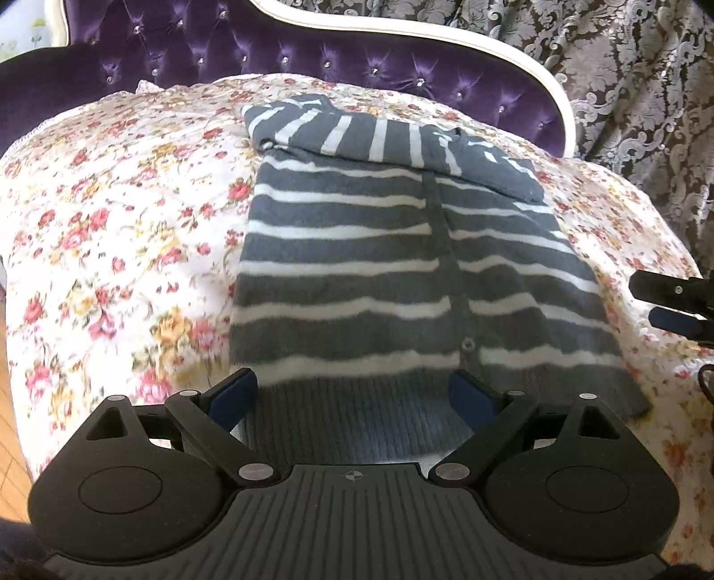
depth of the spot at pixel (358, 39) = 516 mm.
camera-to-spot at pixel (99, 329) distance = 163 mm.
range to the spot at pixel (84, 155) = 271 mm.
distance from camera to the spot at pixel (615, 268) = 296 mm.
which farther the spot at pixel (275, 366) or the spot at pixel (463, 173) = The spot at pixel (463, 173).
